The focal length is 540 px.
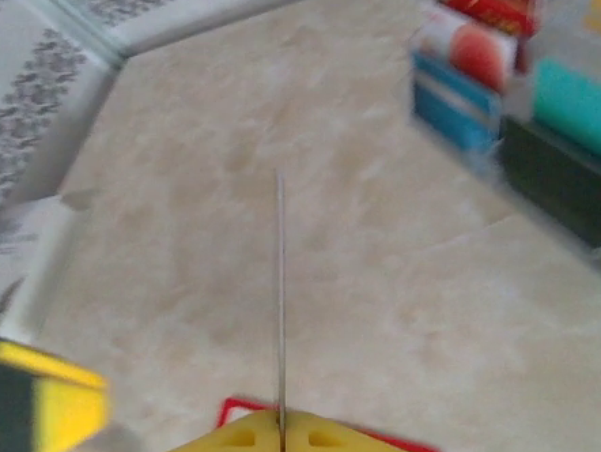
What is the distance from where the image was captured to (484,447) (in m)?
0.269

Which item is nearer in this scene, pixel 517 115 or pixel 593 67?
pixel 593 67

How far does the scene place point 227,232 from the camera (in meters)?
0.467

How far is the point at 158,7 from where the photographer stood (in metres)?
0.725

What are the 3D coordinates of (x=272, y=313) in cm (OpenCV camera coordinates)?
(-2.1, 6.5, 39.2)

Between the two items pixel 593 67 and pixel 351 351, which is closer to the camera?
pixel 593 67

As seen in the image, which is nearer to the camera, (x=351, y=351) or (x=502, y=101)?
(x=502, y=101)

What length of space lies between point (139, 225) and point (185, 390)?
0.708 ft

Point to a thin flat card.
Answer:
(280, 287)

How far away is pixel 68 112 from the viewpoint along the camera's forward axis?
0.801 metres

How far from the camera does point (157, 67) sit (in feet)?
2.387

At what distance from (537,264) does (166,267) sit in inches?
12.71

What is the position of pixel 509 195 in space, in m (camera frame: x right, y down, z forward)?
(0.126, -0.018, 0.328)

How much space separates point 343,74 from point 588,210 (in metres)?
0.269

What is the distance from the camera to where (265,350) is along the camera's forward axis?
379mm

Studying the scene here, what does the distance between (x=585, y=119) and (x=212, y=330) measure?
0.959 feet

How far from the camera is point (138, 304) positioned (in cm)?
49.5

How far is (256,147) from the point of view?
50.1 cm
